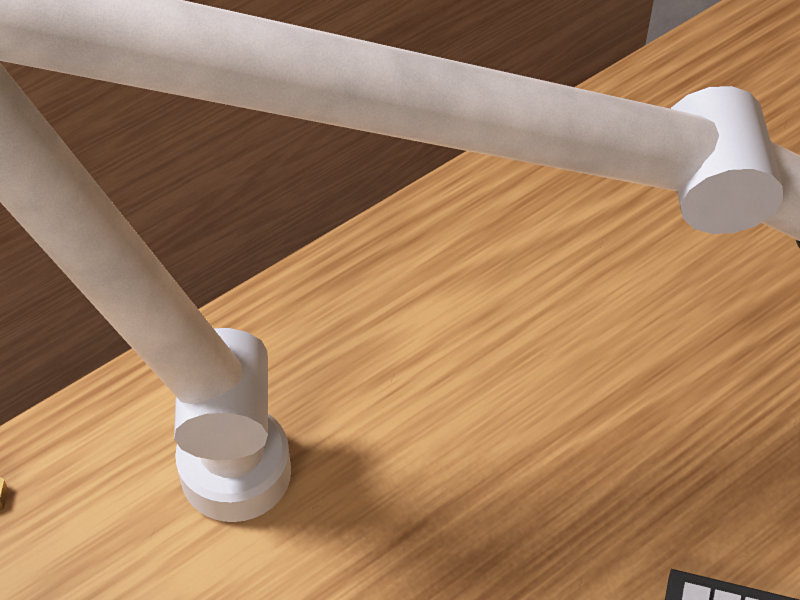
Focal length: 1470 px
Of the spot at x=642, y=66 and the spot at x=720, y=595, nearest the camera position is the spot at x=720, y=595.
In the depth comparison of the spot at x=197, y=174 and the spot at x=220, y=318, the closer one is the spot at x=220, y=318.
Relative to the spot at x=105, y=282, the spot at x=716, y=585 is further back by 15.3 centimeters.
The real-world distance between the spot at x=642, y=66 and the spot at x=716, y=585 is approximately 46.8 centimeters.
